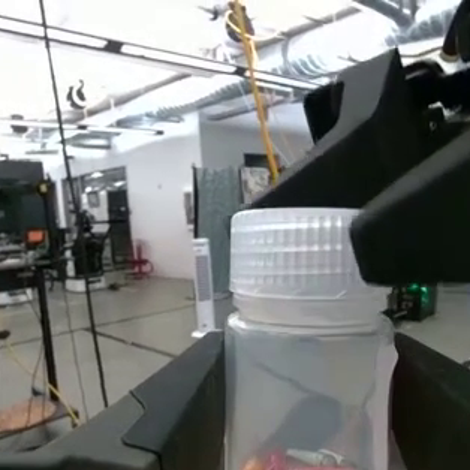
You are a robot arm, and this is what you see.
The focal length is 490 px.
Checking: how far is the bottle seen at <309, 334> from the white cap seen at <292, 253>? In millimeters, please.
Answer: About 14 millimeters.
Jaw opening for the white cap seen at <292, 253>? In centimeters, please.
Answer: About 2.4 centimeters.
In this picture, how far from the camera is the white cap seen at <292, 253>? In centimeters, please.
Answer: About 8.5 centimeters.
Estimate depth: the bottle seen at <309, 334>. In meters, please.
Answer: About 0.084 meters.
